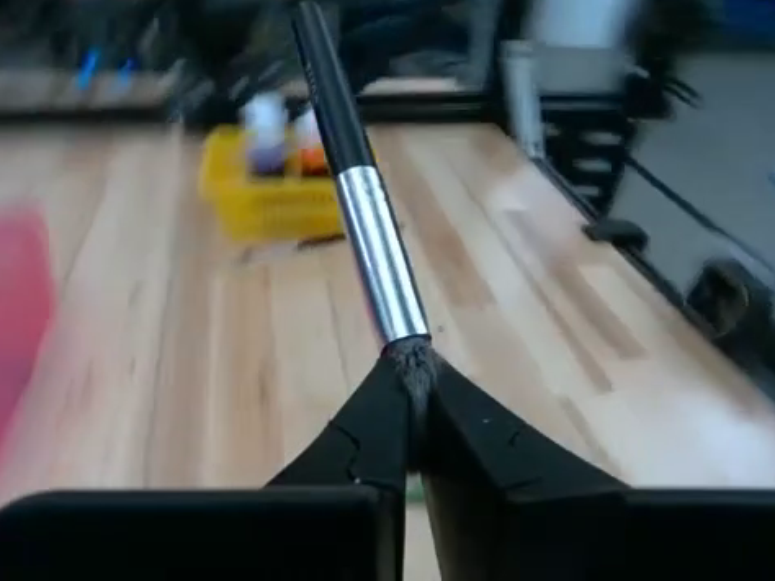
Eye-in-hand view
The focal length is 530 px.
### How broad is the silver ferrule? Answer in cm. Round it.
1 centimetre

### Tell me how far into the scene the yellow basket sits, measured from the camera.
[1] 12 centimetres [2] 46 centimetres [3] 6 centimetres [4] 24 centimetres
2

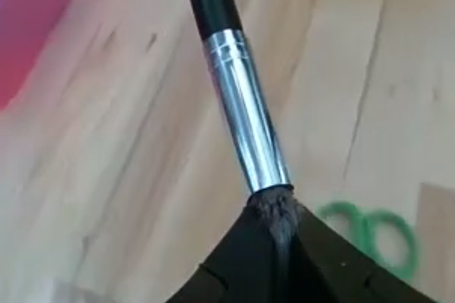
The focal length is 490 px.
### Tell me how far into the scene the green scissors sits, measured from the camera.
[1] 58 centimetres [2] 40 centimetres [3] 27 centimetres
3

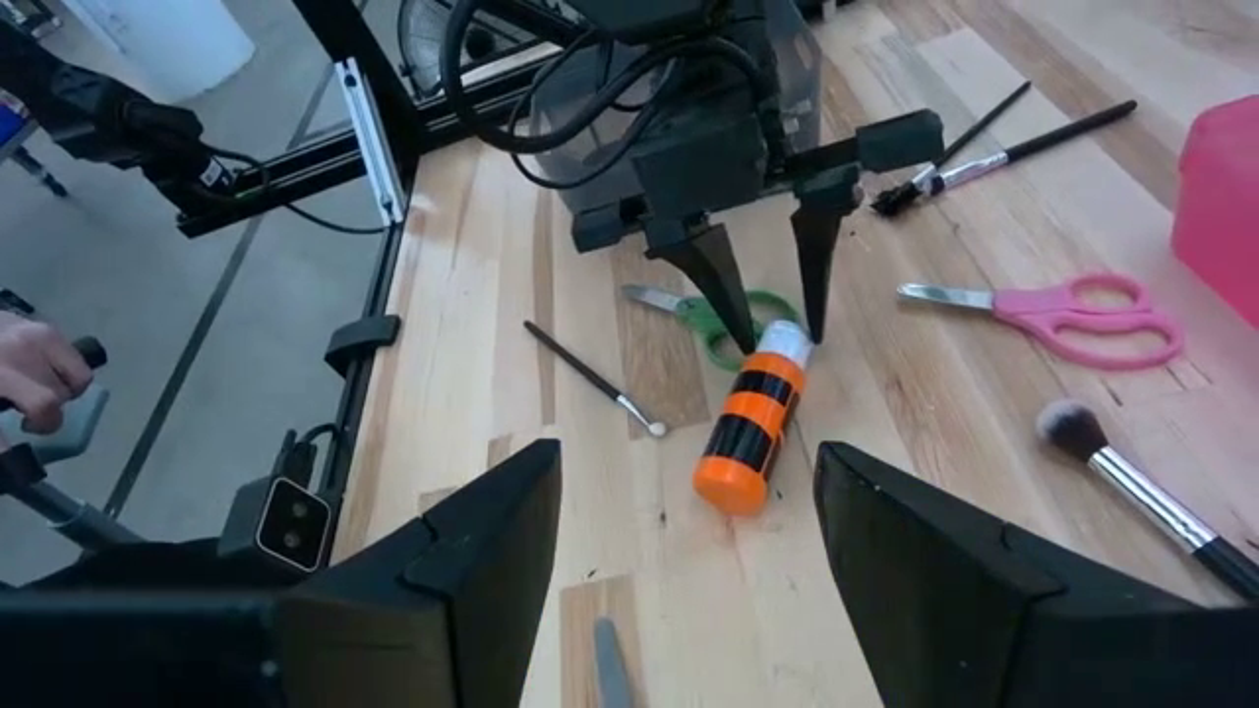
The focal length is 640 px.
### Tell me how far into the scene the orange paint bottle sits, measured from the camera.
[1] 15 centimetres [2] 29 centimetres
2

